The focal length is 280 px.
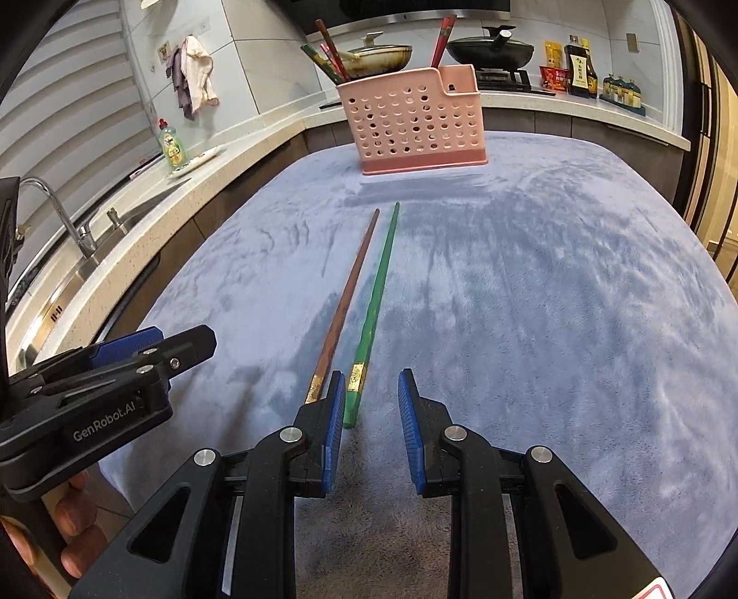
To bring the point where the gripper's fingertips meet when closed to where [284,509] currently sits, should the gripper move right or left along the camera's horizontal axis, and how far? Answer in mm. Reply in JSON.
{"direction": "left", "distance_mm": 21}

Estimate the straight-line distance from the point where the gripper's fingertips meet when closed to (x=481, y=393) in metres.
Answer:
0.060

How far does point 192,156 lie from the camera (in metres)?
0.825

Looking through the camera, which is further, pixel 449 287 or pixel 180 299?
pixel 180 299

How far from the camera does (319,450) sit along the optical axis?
2.93 inches

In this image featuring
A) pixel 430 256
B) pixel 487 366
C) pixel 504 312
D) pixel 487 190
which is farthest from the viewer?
pixel 487 190

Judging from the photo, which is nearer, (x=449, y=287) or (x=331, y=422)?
(x=331, y=422)

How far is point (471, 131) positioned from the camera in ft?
1.022

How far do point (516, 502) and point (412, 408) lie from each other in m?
0.048

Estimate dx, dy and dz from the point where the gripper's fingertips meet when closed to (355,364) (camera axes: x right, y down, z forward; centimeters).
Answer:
(-1.0, -0.4, 3.9)

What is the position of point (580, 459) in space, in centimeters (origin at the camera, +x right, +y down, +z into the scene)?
(10.4, 7.4, 9.8)

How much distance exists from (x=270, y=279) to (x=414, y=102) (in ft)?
0.913

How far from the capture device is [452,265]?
21.3 cm

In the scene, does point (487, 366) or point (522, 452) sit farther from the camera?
point (487, 366)

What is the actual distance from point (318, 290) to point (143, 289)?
31.9 centimetres

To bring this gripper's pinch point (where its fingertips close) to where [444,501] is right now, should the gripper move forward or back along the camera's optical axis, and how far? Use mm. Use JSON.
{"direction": "back", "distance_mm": 22}

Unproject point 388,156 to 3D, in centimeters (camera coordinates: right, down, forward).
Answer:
(2.5, -21.4, 36.0)

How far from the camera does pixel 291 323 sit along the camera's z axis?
0.213 m

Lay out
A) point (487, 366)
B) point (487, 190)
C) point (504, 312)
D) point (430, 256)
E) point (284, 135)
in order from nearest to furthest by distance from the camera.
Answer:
point (487, 366)
point (504, 312)
point (430, 256)
point (487, 190)
point (284, 135)

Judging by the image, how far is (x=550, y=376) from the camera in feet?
0.440

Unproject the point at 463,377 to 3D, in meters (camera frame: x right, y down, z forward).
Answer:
(0.052, 0.038, 0.150)

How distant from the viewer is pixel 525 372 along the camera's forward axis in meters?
0.141

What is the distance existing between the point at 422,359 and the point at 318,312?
8.9 centimetres

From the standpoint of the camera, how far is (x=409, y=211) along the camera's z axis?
0.925 ft

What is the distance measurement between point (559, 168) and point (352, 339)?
1.191ft

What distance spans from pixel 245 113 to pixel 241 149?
1.061 feet

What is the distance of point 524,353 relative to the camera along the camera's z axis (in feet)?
0.488
